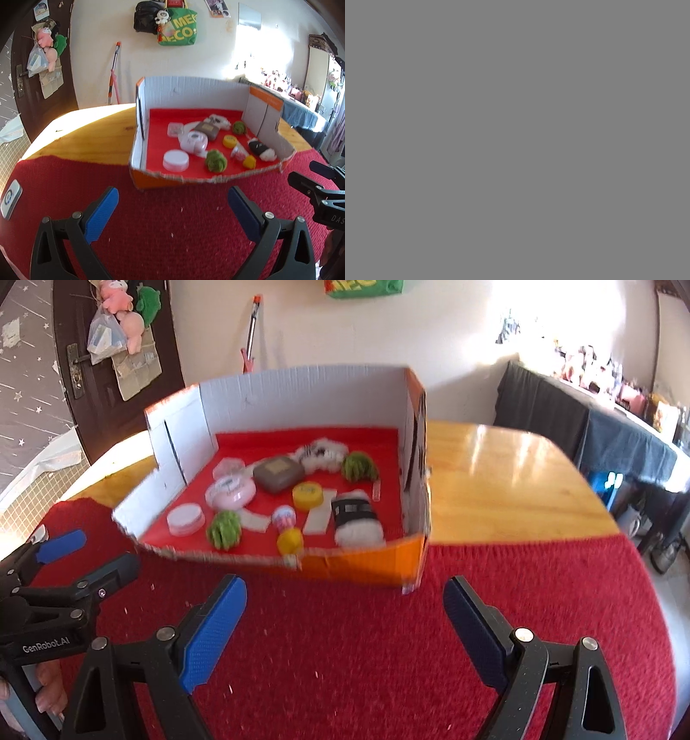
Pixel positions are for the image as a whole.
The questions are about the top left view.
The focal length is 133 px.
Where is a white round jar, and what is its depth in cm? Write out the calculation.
Location: (175, 160)
Edge pixels: (163, 159), (189, 162)
Size in the image = √((189 - 163)² + (162 - 159)²) = 26 px
Physical size ≈ 3.8 cm
Distance from the camera = focal length × physical size / size in the image = 133 × 3.8 / 26 = 19.4 cm
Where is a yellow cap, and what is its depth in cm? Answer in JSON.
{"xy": [229, 140], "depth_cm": 24.5}
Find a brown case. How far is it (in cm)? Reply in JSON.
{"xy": [206, 130], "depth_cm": 25.6}
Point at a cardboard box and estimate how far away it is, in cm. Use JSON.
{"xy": [194, 94], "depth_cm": 29.7}
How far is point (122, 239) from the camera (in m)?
0.117
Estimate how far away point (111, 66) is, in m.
1.010
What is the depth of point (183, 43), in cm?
83.0
